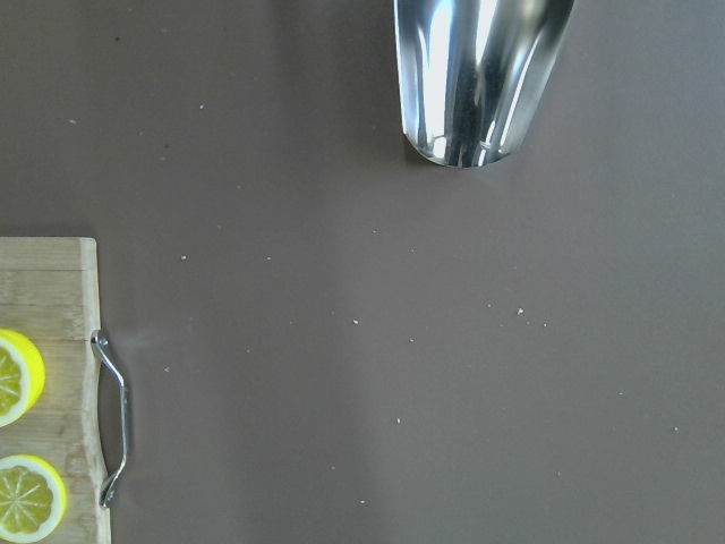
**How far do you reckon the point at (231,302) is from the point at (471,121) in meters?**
Approx. 0.185 m.

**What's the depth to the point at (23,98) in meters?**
Approx. 0.337 m.

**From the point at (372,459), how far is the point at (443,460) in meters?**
Approx. 0.046 m.

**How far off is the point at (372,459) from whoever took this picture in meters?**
Approx. 0.340 m.

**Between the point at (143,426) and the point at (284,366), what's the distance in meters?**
Approx. 0.105 m.

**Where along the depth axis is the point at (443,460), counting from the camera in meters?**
Approx. 0.336 m.

